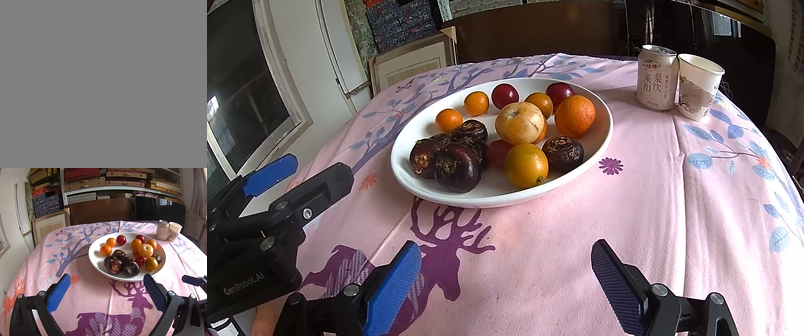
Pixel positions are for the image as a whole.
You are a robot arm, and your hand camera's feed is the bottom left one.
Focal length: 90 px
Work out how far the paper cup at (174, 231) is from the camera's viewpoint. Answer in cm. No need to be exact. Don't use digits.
Thirty-two centimetres.

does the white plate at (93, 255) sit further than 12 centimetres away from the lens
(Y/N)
Y.

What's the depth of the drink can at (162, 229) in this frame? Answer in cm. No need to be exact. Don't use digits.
Thirty-five centimetres.

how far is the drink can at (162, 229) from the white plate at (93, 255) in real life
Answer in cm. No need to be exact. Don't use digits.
Thirty-four centimetres.

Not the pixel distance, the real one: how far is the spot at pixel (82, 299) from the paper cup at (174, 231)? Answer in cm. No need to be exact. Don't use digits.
Forty-six centimetres.

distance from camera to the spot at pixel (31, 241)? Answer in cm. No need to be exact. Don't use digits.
One hundred ten centimetres.

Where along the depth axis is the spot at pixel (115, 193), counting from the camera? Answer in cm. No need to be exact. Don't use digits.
One hundred six centimetres.

